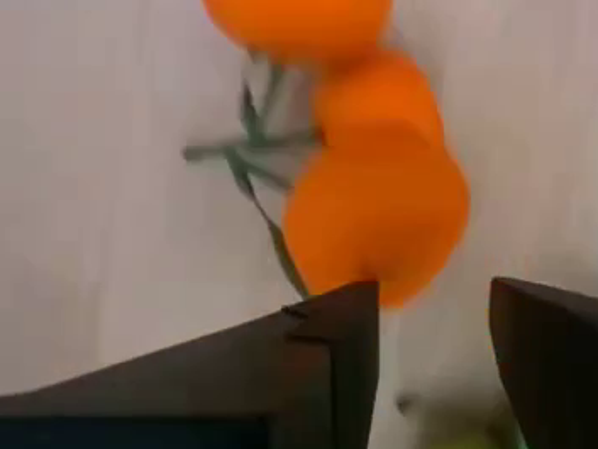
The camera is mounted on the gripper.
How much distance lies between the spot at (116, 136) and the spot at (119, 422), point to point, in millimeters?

156 mm

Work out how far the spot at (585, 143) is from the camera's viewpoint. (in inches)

7.6 in

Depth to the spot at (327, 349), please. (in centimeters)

5.9 cm

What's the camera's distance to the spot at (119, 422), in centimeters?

3.7 cm

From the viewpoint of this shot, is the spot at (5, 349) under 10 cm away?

nope

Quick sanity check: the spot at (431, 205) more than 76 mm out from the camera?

yep

